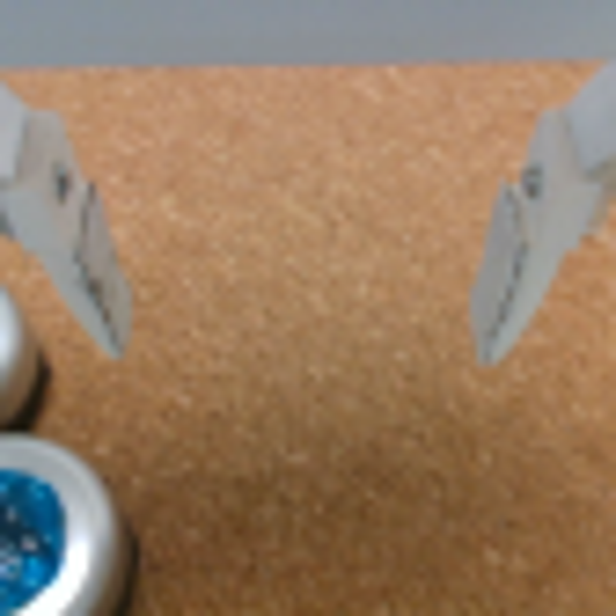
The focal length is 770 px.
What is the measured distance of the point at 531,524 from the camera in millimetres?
249

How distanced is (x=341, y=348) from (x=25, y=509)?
4.77 inches

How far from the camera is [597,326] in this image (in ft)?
0.948

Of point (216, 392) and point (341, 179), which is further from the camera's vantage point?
point (341, 179)

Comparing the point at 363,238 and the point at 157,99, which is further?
the point at 157,99

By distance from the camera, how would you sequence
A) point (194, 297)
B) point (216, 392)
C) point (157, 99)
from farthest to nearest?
point (157, 99) → point (194, 297) → point (216, 392)

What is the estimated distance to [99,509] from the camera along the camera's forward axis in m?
0.216

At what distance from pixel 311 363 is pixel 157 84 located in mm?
159

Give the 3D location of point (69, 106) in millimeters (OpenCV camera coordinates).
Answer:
(-109, -90, 345)

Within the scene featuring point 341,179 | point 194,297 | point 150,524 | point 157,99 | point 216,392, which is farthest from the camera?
point 157,99

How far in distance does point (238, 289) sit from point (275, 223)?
3.5cm

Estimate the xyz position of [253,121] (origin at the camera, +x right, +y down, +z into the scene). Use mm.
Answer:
(-28, -84, 343)

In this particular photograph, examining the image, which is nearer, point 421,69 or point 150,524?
point 150,524

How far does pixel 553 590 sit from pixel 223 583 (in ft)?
0.332

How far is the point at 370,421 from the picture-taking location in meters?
0.268

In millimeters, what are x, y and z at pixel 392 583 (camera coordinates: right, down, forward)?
(24, 85, 240)

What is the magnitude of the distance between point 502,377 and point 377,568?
8.2 cm

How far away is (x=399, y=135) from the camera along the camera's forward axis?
0.339 m

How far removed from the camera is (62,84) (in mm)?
352

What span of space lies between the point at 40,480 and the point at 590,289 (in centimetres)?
20.7

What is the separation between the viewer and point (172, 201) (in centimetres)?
31.9

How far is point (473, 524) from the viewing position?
249 mm

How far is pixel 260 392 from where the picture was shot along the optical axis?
274 mm
